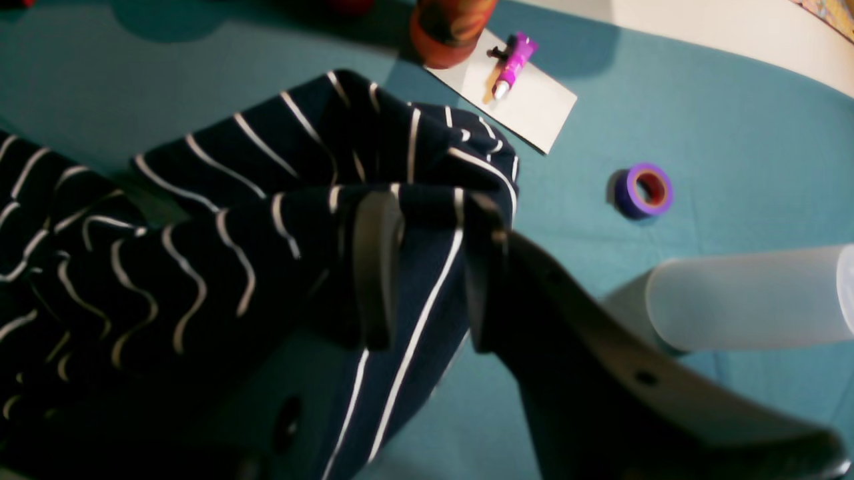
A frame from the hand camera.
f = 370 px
Input: Grasp planning: width of the purple tape roll seen at 644,190 (cm)? Number only.
Output: 5.8
Input: In this picture, how far from the camera is the orange bottle seen at 446,27 (cm)? Number only.
Output: 28.5
Input: How far apart are the orange bottle seen at 446,27 and the purple tube seen at 513,63 in real space, point to point (cm)? Number only.
Output: 8.5
